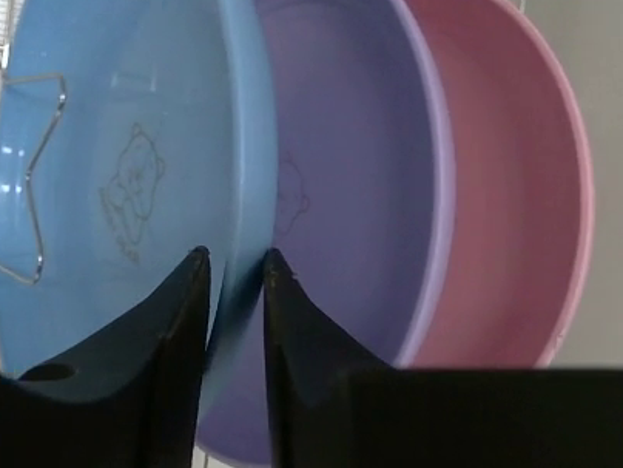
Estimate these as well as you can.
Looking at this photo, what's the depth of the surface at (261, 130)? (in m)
About 0.141m.

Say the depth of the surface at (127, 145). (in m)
About 0.226m.

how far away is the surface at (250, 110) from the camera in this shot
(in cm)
About 13.8cm.

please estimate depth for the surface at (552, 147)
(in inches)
About 7.7in.

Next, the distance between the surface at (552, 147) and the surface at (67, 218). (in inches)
About 7.6in.

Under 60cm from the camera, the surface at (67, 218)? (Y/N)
Y.

